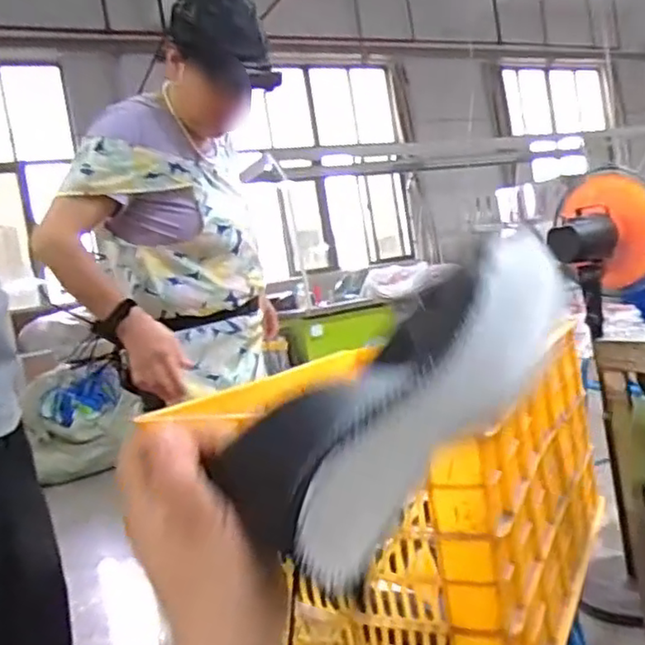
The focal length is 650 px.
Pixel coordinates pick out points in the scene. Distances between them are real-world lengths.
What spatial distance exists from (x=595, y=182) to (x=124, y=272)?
1408mm

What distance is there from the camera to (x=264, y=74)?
1203 millimetres

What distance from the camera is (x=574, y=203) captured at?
6.257 feet

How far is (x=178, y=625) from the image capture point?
27.8cm

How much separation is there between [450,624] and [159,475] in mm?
401

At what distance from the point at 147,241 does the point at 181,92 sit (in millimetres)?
295

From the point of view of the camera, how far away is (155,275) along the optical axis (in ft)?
4.136

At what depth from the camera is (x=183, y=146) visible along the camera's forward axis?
126.6 cm

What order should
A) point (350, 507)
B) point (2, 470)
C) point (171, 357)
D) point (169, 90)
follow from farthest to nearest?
1. point (169, 90)
2. point (171, 357)
3. point (2, 470)
4. point (350, 507)

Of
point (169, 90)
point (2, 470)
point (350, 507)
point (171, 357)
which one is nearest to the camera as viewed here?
point (350, 507)

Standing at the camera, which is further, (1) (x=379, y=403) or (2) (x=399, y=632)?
(2) (x=399, y=632)

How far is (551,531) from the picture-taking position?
2.430ft

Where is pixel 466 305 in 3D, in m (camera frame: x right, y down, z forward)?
(0.080, -0.009, 0.360)

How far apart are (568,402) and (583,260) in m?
0.868

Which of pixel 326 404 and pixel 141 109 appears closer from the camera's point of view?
pixel 326 404

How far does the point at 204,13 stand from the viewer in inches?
45.46

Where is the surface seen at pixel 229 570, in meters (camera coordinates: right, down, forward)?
(-0.041, 0.108, 0.284)

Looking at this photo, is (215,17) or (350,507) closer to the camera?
(350,507)

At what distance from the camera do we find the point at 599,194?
191.4cm

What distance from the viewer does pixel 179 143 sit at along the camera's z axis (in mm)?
1259

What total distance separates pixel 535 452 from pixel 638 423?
15.8 cm

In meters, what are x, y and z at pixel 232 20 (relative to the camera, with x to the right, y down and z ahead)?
(-0.161, -0.542, 1.166)

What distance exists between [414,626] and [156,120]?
0.992 meters
